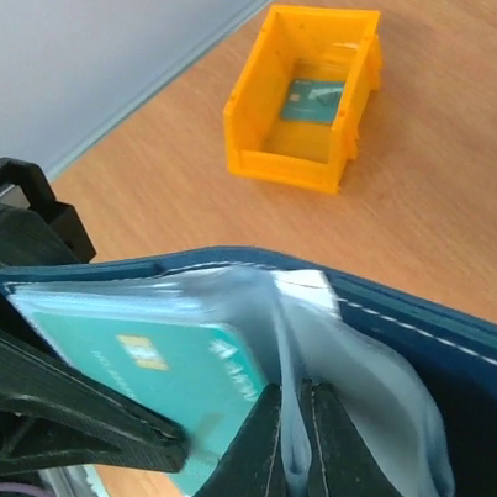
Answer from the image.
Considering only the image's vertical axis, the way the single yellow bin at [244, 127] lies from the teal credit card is up.
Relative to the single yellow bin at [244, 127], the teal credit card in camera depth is closer.
